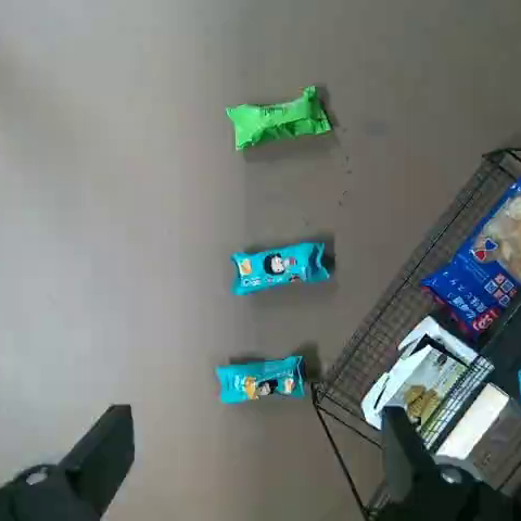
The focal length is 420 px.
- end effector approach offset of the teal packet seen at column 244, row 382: 38.9 centimeters.
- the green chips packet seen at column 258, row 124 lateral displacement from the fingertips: Left 2.4 centimeters.
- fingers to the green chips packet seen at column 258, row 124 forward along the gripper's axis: 39.0 centimeters.
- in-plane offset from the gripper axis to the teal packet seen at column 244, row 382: Left 4.5 centimeters, then down 15.2 centimeters.
